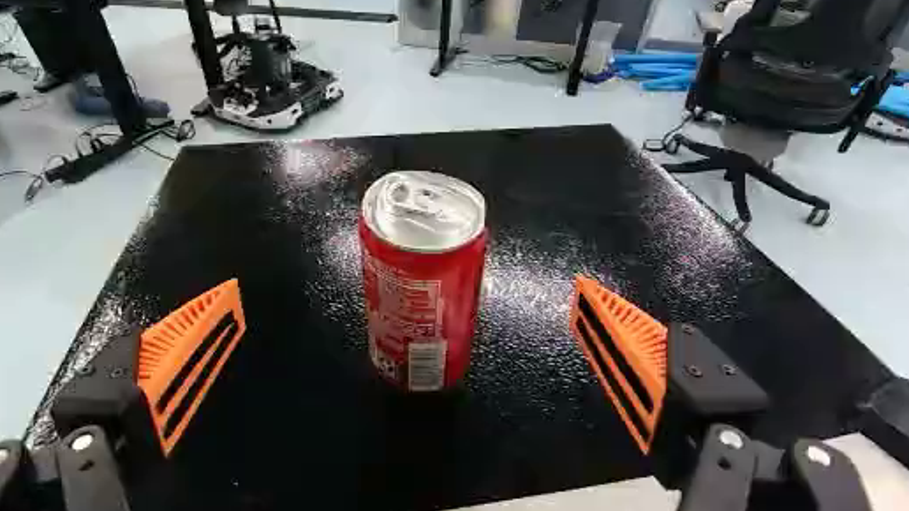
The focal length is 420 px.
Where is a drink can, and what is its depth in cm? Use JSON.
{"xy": [421, 296], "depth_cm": 17.5}
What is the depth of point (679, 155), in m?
2.026
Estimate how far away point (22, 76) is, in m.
2.709
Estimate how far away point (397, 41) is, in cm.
338.3
